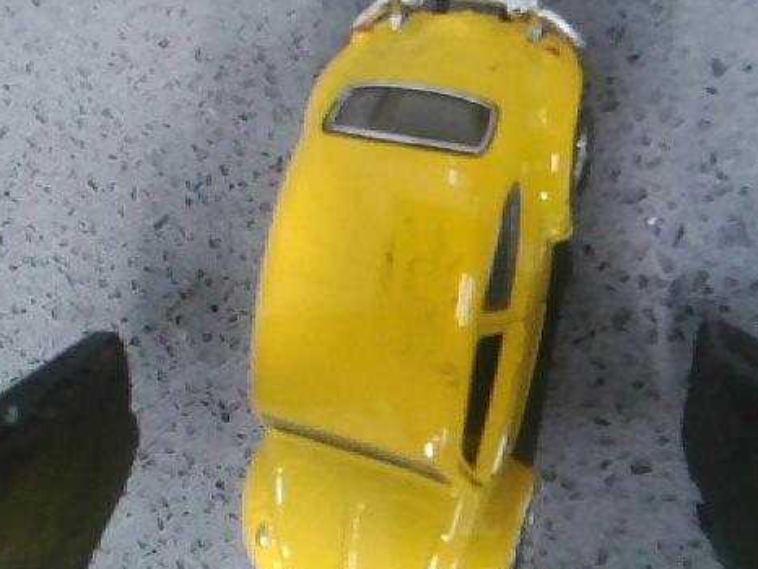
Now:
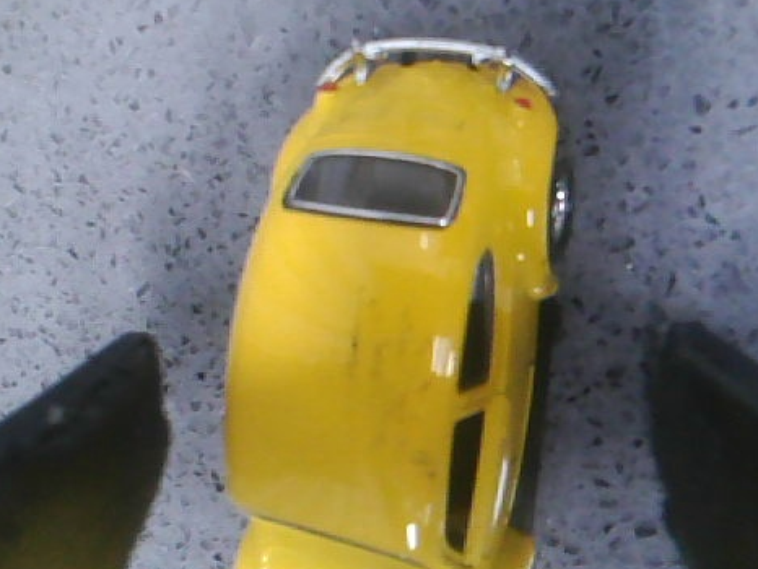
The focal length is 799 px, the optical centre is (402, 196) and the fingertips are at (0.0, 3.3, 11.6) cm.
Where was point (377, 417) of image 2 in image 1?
[406, 327]
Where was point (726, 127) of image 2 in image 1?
[740, 89]
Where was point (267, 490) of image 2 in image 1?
[292, 396]
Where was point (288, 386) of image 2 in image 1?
[321, 296]
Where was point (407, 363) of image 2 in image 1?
[438, 277]
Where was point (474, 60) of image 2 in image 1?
[507, 10]
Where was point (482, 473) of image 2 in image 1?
[497, 394]
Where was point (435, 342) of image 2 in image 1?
[466, 258]
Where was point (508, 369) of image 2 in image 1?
[526, 300]
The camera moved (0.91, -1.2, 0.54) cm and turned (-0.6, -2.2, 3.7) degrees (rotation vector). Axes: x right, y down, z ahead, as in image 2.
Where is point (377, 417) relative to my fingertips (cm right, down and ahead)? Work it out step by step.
Same point in image 1: (406, 327)
Lens distortion: small
Without the rotation = (406, 327) rotated by (0.6, 2.2, -3.7) degrees = (445, 317)
Parallax in y = 317 - 417 = -100 px
Pixels from centre = 317 - 196 = 121 px
Depth = (focal length · move down - pixels from centre · move ahead) / parallax = (799 · (-1.2) - 121 · 0.54) / (-100) = (-958.8 - 65.34) / (-100) = -1024.14 / (-100) = 10.2 cm
Right of the camera = (x - centre x) · depth / focal length = (377 - 402) · 10.2 / 799 = -0.3 cm
Down from the camera = (y - centre y) · depth / focal length = (417 - 196) · 10.2 / 799 = 2.8 cm
From the fingertips = (right, down, depth) - fingertips = (-0.3, 2.8, 10.2) - (0.0, 3.3, 11.6) = (-0.3, -0.5, -1.4) cm
Between the fingers? yes
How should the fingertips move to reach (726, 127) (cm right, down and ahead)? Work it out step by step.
Same point in image 1: (740, 89)
Lens distortion: small
Without the rotation = (740, 89) rotated by (0.6, 2.2, -3.7) degrees = (769, 56)
Parallax in y = 56 - 127 = -71 px
Pixels from centre = 56 - 196 = -140 px
Depth = (focal length · move down - pixels from centre · move ahead) / parallax = (799 · (-1.2) - (-140) · 0.54) / (-71) = (-958.8 - (-75.6)) / (-71) = -883.2 / (-71) = 12.4 cm
Right of the camera = (x - centre x) · depth / focal length = (726 - 402) · 12.4 / 799 = 5.0 cm
Down from the camera = (y - centre y) · depth / focal length = (127 - 196) · 12.4 / 799 = -1.1 cm
From the fingertips = (right, down, depth) - fingertips = (5.0, -1.1, 12.4) - (0.0, 3.3, 11.6) = (5.0, -4.4, 0.8) cm
Between the fingers? no
